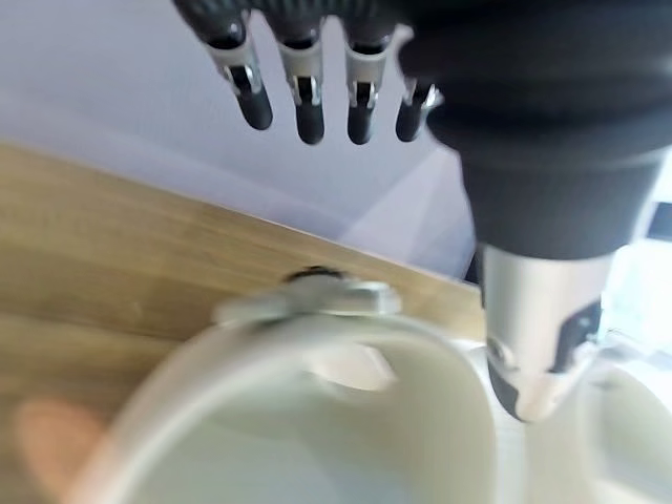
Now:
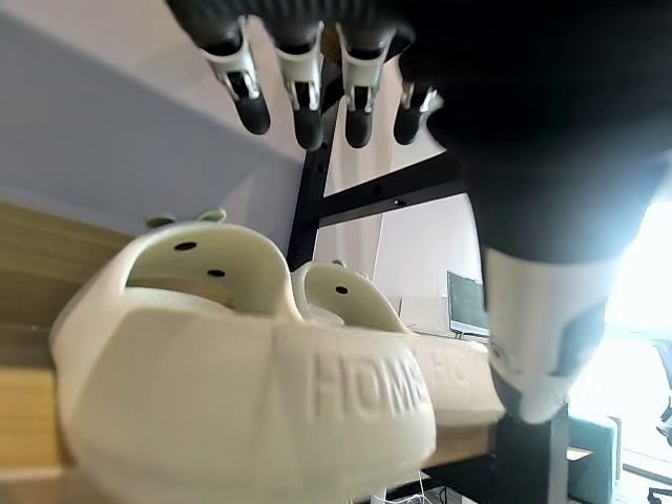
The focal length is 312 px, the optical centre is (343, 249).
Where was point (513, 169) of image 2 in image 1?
on the gripper
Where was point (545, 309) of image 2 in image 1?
moved
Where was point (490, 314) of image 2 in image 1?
on the gripper
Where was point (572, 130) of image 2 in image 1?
on the gripper
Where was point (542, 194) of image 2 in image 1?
on the gripper
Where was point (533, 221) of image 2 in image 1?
on the gripper
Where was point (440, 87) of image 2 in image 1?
on the gripper
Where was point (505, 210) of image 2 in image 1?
on the gripper
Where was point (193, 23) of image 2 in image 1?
on the gripper
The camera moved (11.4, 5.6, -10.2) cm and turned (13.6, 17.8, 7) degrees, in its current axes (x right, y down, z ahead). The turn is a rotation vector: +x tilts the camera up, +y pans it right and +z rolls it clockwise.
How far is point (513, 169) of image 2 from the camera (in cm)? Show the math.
Same point in image 1: it moves with the camera, so can't triangulate
Depth by eye ≈ 5.6 cm
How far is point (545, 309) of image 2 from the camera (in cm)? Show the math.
Same point in image 1: it moved, so can't triangulate
Depth by eye ≈ 6.8 cm
